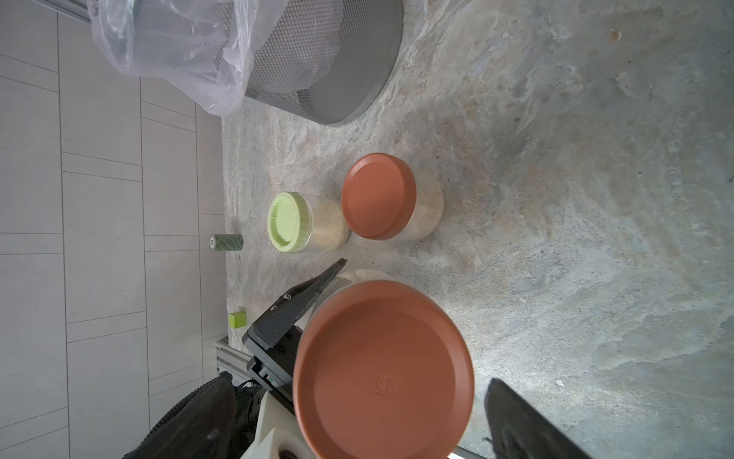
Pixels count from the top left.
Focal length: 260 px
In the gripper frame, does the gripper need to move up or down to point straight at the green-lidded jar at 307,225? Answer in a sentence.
Move down.
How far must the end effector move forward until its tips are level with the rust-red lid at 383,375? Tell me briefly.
About 1.5 centimeters.
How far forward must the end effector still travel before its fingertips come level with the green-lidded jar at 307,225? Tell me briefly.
About 26.3 centimeters, forward only.
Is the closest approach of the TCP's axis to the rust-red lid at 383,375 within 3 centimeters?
yes
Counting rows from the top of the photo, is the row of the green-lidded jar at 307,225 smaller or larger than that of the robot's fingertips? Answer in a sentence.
The row number is smaller for the green-lidded jar at 307,225.
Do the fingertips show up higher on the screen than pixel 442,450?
Yes.
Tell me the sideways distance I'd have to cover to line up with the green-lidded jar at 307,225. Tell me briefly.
Just about 7.0 centimeters left.
